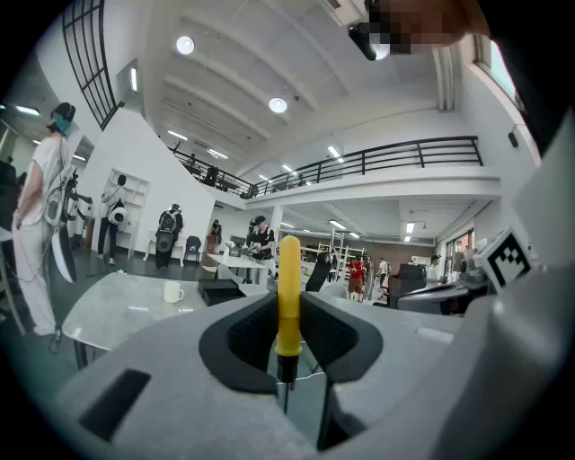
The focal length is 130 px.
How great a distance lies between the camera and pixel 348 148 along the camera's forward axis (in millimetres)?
3444

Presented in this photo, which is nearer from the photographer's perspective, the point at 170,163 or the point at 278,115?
the point at 170,163

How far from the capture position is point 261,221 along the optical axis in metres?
2.542

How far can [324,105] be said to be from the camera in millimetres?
4150

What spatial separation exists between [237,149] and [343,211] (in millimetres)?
6929

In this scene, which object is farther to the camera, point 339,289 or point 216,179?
point 216,179

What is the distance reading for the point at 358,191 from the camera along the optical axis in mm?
2673

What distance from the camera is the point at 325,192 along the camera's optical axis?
3.271 metres

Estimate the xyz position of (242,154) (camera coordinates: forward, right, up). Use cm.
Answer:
(770.5, -286.7, 446.0)

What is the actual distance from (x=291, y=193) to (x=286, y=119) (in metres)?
3.892

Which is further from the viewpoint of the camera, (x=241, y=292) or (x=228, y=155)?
(x=228, y=155)

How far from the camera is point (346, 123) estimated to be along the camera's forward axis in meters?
3.624

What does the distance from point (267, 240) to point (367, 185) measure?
235.3 cm

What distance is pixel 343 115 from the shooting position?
3669 millimetres

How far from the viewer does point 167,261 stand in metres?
2.563

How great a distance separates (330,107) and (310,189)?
366.2cm

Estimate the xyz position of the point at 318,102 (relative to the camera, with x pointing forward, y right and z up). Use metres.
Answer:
(4.098, 1.192, 4.773)
